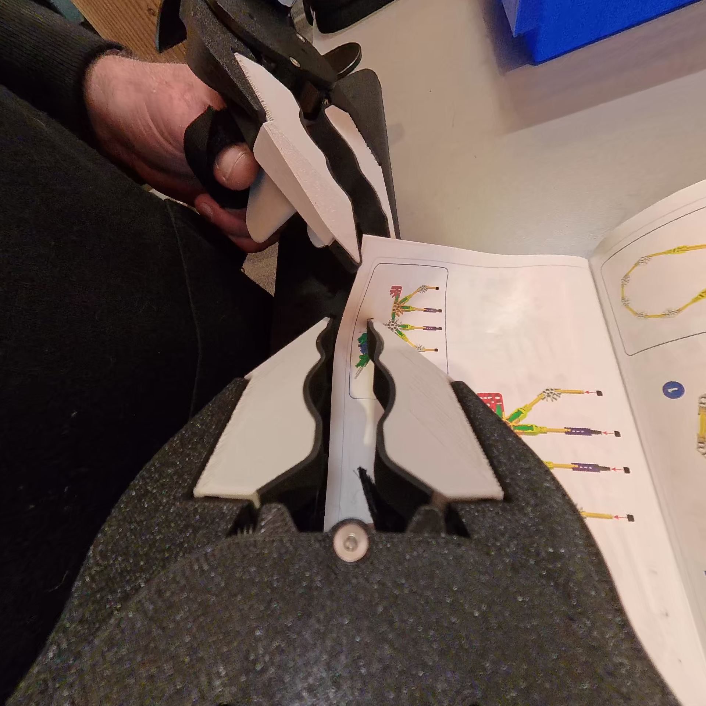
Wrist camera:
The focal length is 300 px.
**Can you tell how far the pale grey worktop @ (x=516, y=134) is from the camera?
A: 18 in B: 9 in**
B

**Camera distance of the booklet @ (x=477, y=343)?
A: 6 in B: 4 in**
A

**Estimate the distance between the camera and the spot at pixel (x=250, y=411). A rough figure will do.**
3 in

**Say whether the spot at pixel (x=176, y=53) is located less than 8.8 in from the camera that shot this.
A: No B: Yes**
A

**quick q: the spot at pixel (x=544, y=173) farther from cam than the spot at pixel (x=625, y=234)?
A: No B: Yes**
B

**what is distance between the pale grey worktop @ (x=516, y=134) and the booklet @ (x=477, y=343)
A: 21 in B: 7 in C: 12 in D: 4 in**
B

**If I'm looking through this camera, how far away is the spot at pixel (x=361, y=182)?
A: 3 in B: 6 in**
B

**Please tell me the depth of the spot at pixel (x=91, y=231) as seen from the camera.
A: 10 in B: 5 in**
B

